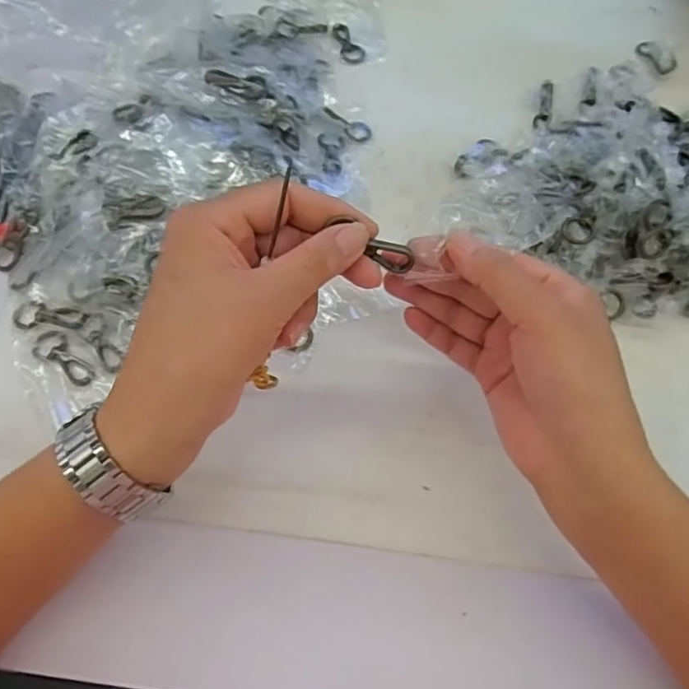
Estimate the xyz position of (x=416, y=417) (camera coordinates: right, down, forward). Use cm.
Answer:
(4.6, 4.7, 36.1)

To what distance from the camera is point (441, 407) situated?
362 mm

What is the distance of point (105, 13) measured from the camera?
48.4cm

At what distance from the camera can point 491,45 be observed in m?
0.530

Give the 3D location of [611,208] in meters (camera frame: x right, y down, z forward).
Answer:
(0.184, -0.093, 0.389)

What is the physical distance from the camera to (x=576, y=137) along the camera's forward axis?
423 mm

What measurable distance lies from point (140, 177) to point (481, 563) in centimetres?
33.2

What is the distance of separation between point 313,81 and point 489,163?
17.3 cm

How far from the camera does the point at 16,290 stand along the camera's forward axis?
39.3 cm

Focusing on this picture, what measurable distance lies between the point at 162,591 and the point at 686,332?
0.374 meters

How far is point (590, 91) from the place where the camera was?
0.487 metres

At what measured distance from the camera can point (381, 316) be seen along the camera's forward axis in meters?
0.396

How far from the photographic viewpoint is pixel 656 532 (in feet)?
0.808

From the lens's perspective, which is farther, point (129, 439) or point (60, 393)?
point (60, 393)

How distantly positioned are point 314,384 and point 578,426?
17.3 centimetres

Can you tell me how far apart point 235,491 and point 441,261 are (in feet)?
0.579

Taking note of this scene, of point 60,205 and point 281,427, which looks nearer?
point 281,427

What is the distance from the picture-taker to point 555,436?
262 millimetres

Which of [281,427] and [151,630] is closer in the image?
[151,630]

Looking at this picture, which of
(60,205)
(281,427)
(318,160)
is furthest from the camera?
(318,160)

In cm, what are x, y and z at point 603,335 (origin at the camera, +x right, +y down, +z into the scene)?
(12.1, -0.4, 26.4)

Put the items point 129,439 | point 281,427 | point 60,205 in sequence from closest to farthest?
point 129,439 → point 281,427 → point 60,205

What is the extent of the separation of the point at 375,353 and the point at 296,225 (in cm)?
12.3
